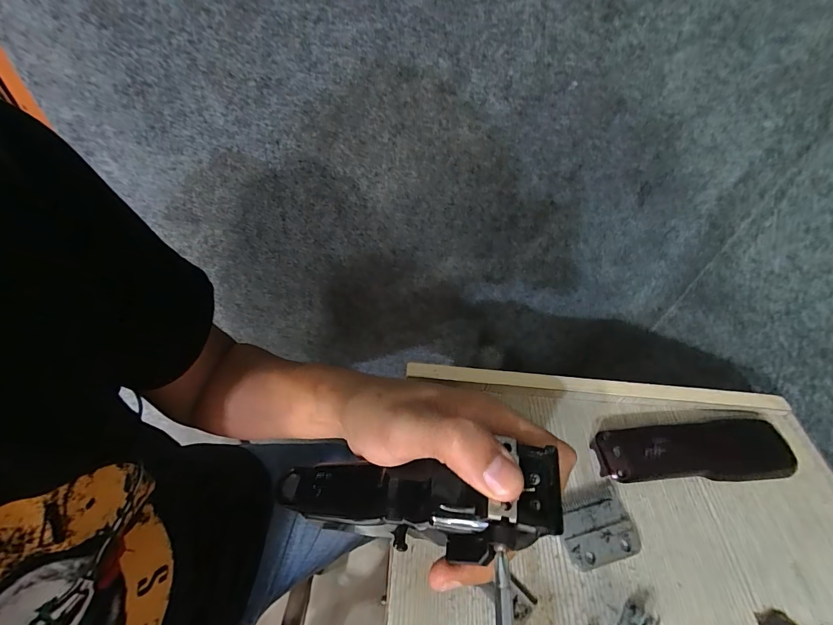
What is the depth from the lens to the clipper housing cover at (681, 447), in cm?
25.7
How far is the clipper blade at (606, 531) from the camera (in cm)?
22.7
